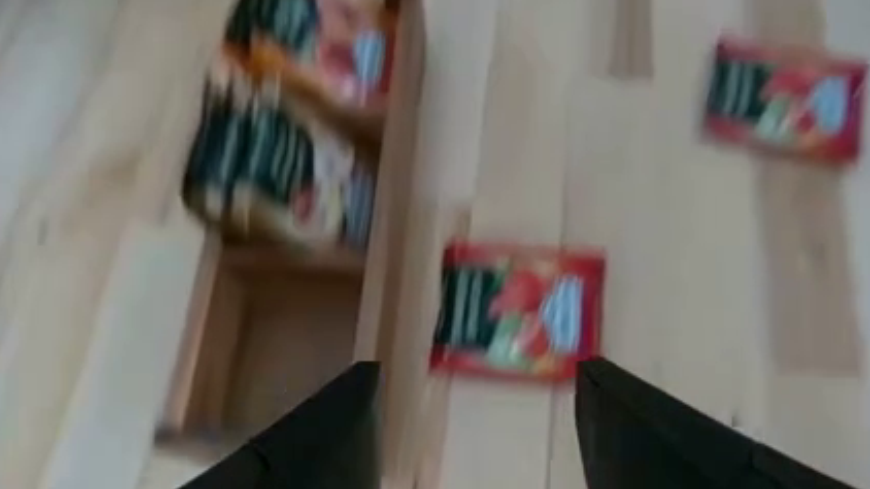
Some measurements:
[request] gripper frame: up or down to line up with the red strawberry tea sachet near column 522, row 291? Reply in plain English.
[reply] Shift down.
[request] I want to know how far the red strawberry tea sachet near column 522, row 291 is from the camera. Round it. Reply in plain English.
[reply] Depth: 12in.
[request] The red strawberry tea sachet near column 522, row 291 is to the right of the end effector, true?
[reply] Yes.
